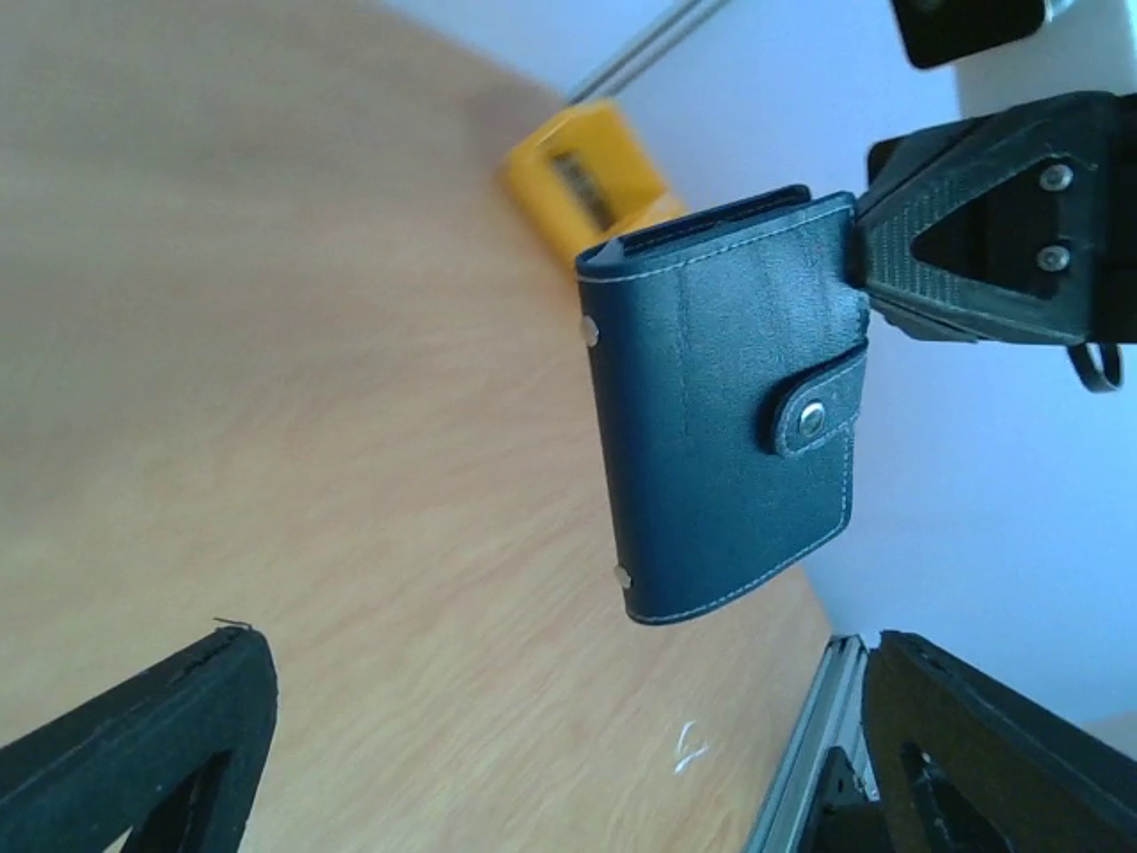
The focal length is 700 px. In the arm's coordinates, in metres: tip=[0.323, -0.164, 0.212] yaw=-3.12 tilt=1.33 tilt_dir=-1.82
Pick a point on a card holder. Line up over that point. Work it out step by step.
Card holder: at (729, 324)
Going straight down, the gripper lands: below the image
Error right in the image ≈ 0.032 m
Error up in the image ≈ 0.089 m
Image right, in the arm's axes = (cos(yaw), sin(yaw)) = (cos(-3.12), sin(-3.12)) = (-1.000, -0.022)
Image up, in the arm's axes = (-sin(yaw), cos(yaw)) = (0.022, -1.000)
Move = error right × image right + error up × image up = 0.032 × (-1.000, -0.022) + 0.089 × (0.022, -1.000) = (-0.030, -0.090) m
New position = tip + move = (0.323, -0.164) + (-0.030, -0.090) = (0.293, -0.254) m
Length of the move = √((-0.030)² + (-0.090)²) = 0.095 m
Lined up before the move (within 0.02 m)? 0.095 ≥ 0.02, so no
